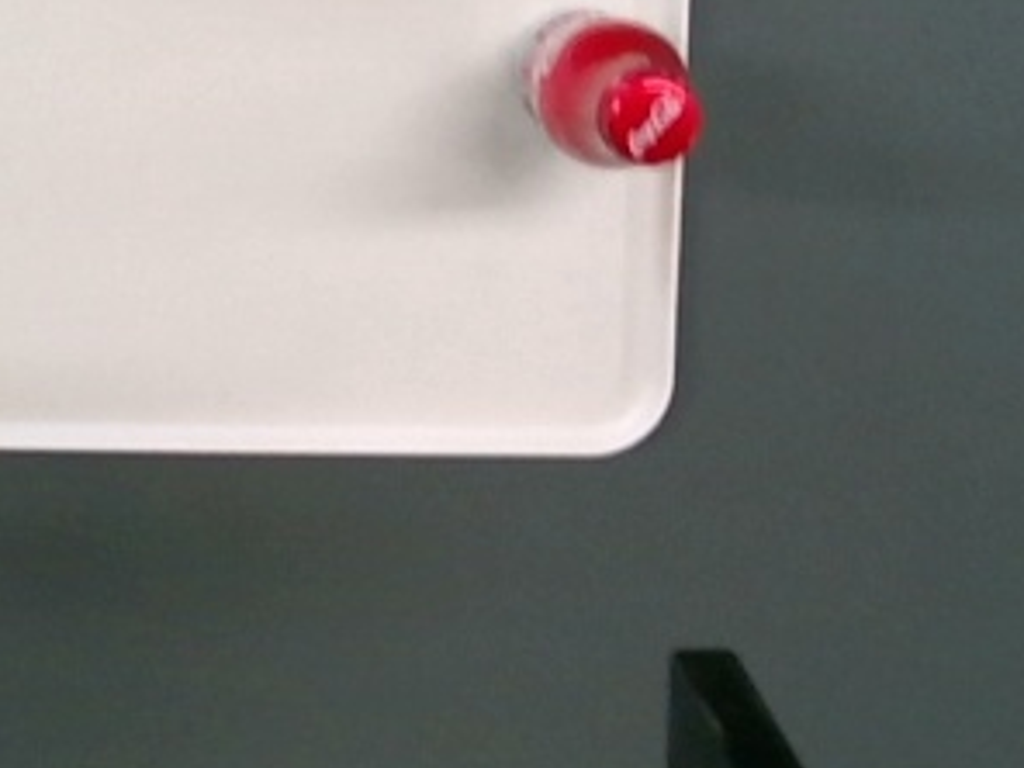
**How broad is the red cap seen at column 648, row 112 in centimetres?**
3.0 cm

